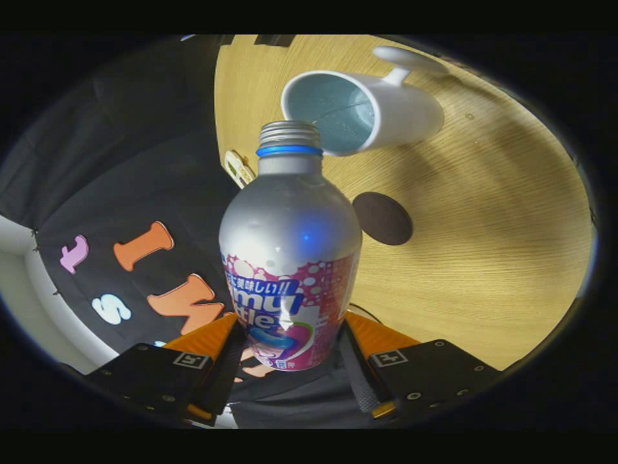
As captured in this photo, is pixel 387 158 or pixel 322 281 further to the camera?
pixel 387 158

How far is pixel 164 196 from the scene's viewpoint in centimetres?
54.8

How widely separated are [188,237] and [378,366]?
2.167 ft

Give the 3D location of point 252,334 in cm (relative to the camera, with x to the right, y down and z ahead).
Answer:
(-3.0, 6.4, 10.0)

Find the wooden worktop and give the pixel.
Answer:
(497, 245)

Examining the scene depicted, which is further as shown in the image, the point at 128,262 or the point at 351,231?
the point at 128,262

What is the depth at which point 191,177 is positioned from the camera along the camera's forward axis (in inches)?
23.09

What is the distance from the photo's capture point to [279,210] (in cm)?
7.7

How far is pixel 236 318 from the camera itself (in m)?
0.117

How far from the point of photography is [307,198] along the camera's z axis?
81 millimetres

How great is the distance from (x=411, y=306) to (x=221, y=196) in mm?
625

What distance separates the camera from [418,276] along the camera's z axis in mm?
239

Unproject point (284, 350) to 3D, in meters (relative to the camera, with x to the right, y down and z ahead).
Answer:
(-0.011, 0.076, 0.099)

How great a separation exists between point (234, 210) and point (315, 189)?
35 mm

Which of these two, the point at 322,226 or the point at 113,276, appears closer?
the point at 322,226

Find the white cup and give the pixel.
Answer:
[362,113]

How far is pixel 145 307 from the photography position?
495 millimetres

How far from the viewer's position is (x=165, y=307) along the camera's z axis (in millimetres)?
528

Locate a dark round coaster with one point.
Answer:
(382, 218)
